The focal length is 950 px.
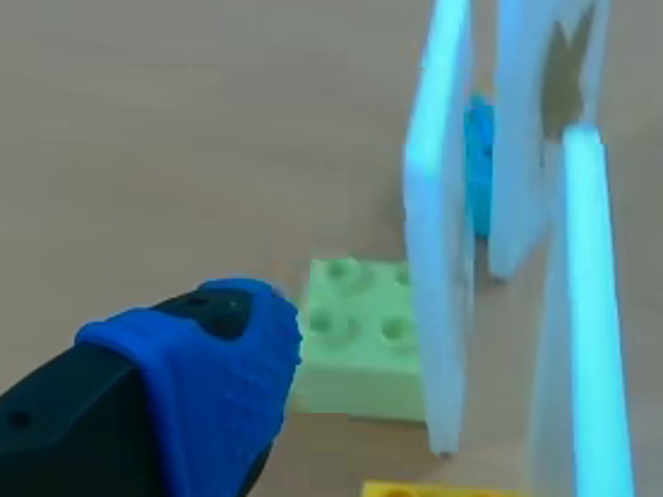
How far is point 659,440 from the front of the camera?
20.0cm

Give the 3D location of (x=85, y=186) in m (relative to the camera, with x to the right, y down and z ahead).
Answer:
(-0.063, -0.016, 0.266)

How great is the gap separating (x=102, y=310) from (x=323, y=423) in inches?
2.44

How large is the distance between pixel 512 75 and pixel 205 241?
0.320 ft

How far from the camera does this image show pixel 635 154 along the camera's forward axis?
0.266 meters

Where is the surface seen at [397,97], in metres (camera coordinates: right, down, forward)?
(0.020, -0.045, 0.288)

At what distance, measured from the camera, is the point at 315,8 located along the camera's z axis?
1.055ft

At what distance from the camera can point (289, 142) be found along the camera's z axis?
0.275 m

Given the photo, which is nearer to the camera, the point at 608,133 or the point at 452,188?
the point at 452,188

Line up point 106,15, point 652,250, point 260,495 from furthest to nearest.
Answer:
point 106,15, point 652,250, point 260,495

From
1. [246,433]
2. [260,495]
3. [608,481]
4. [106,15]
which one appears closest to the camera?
[608,481]

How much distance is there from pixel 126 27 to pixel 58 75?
29 mm

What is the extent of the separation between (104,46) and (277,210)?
91mm

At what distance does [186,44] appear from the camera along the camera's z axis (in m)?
0.309

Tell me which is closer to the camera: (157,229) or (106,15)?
(157,229)

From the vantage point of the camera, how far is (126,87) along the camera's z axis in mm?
295

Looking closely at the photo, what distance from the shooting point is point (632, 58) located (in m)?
0.298

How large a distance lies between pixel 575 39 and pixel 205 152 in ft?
0.358

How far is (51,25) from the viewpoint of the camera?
31.8cm

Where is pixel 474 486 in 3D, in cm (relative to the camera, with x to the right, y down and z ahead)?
(3.0, 5.0, 19.6)

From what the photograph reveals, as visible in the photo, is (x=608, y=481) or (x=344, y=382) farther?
(x=344, y=382)

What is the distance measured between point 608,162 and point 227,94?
114mm

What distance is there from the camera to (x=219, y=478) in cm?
11.0
